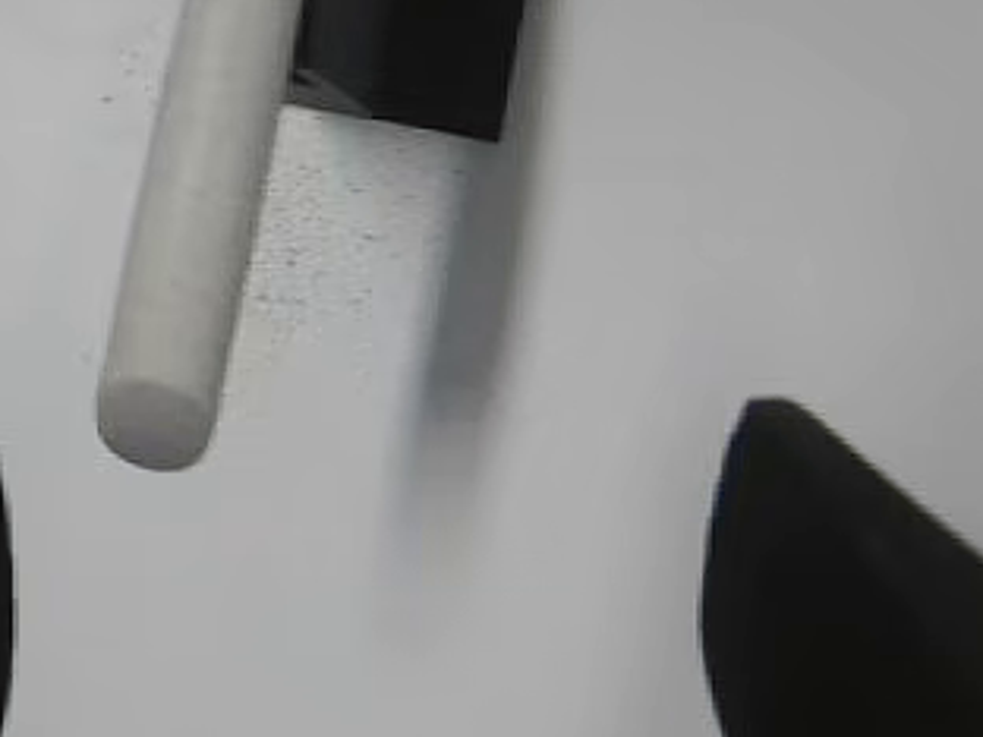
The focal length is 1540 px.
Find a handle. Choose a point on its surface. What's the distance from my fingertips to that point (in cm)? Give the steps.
Where the fingertips would meet: at (362, 536), depth ≈ 12.1 cm
Handle: at (234, 36), depth ≈ 23.3 cm
Ahead = object depth − fingertip depth = 23.3 − 12.1 = 11.2 cm
Right of the fingertips ≈ -2.0 cm
Down from the fingertips ≈ -5.2 cm
Straight-line distance = √(ahead² + right² + down²) = √(11.2² + (-2.0)² + (-5.2)²) = 12.5 cm
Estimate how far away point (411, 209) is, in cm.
37.6
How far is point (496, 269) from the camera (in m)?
0.373
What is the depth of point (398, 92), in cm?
37.2
